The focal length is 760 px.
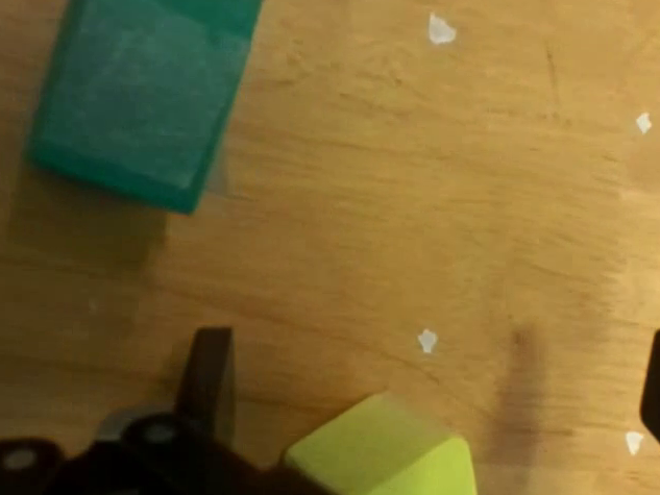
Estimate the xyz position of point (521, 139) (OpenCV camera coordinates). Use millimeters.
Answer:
(49, -28, 202)

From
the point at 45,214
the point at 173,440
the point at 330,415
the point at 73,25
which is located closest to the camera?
the point at 173,440

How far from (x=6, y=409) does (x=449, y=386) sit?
0.107 metres

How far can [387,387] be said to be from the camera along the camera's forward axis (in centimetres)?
19.1

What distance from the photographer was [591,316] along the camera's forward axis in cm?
21.2

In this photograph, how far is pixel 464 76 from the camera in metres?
0.195

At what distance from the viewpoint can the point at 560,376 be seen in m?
0.209

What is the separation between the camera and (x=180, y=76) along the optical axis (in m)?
0.137

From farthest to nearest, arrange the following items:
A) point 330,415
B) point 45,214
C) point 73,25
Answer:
1. point 330,415
2. point 45,214
3. point 73,25

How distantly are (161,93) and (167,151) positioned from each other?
0.010 metres

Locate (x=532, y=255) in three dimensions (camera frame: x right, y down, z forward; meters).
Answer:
(0.053, 0.002, 0.204)

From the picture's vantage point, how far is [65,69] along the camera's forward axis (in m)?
0.131

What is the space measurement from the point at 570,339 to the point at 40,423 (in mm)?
138

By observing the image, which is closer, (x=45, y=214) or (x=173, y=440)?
(x=173, y=440)

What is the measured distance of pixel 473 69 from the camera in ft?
0.643

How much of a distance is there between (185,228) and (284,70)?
0.142ft

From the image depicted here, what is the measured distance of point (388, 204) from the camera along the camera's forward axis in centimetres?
19.0

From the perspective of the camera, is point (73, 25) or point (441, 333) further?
point (441, 333)

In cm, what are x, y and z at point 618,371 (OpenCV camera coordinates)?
(8.1, 3.5, 21.5)

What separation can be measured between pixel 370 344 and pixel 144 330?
0.183 ft

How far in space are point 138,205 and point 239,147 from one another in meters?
0.027

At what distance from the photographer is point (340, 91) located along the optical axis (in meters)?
0.185

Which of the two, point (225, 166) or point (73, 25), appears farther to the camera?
point (225, 166)
